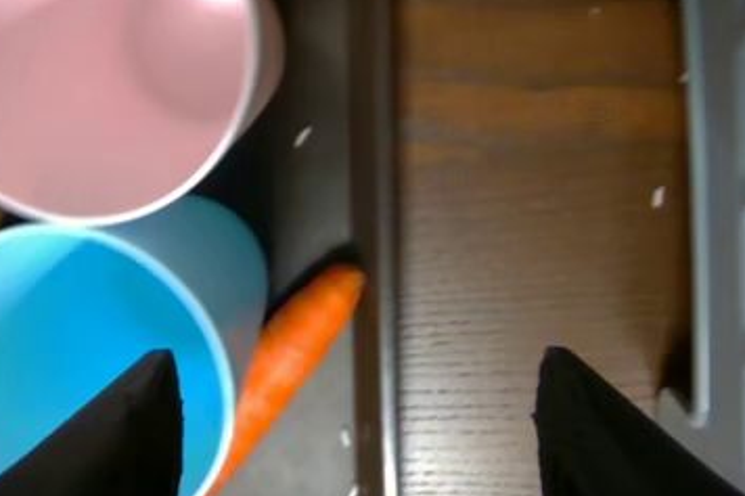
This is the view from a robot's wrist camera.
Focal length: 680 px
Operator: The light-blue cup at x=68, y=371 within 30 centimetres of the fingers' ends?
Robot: Yes
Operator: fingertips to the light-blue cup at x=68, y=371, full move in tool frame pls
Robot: 8.4 centimetres to the left, 6.3 centimetres down and 7.7 centimetres forward
